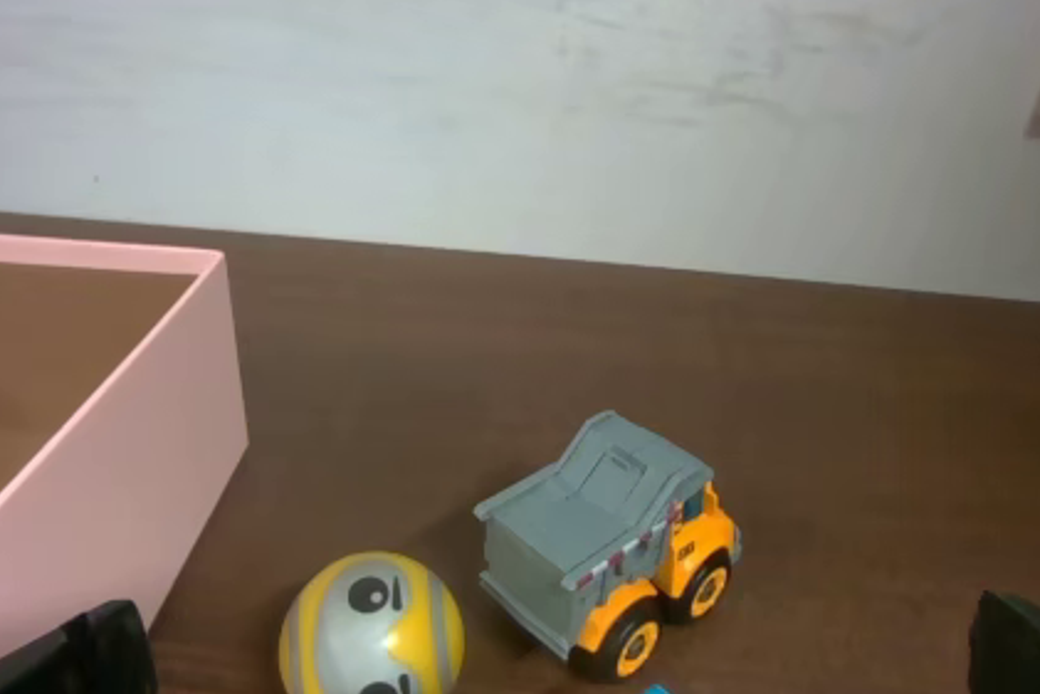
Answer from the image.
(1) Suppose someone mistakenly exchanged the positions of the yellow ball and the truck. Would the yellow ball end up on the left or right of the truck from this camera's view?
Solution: Right
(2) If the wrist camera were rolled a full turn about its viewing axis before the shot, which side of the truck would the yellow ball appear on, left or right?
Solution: Left
